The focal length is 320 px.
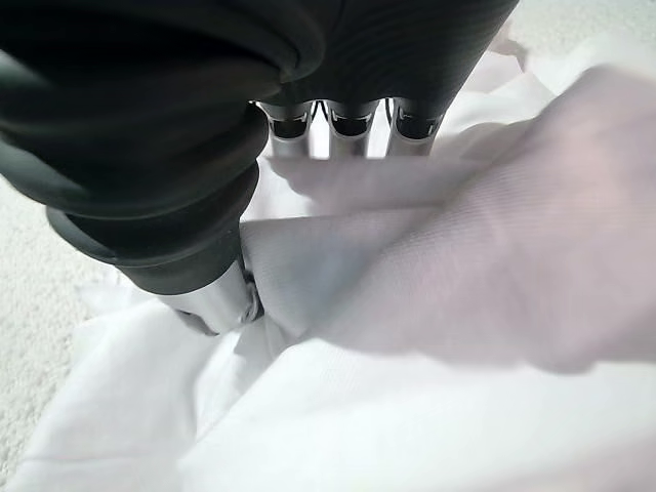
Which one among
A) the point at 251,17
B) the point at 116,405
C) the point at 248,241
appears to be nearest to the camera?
the point at 251,17

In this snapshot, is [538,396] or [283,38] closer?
[283,38]

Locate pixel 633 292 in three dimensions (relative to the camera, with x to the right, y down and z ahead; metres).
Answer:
(0.107, 0.011, 0.108)

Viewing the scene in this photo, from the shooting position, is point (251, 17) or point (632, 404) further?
point (632, 404)

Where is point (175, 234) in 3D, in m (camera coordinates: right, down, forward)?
(-0.026, -0.005, 0.061)

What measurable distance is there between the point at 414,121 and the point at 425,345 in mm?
72

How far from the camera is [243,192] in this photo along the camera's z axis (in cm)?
7.0

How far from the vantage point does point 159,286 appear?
0.245ft

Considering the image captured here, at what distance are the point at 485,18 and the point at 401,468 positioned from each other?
0.409 feet

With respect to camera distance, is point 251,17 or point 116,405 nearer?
point 251,17

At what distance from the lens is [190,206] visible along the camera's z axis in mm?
60

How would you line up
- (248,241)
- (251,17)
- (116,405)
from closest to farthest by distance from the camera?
(251,17) < (248,241) < (116,405)

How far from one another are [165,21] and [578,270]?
13.6 centimetres

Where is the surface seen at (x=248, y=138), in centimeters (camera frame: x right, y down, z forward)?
(-1.2, -2.3, 6.2)

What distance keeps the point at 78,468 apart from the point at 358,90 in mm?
182

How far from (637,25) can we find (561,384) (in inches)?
12.12

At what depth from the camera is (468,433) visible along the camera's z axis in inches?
4.33

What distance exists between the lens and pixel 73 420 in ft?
0.455

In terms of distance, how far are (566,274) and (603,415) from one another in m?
0.047

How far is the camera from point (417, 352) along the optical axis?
11.1 cm

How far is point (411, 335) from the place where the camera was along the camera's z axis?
4.26 inches

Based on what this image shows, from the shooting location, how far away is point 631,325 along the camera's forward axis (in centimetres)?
10.9

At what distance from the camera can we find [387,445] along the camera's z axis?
11.1 cm
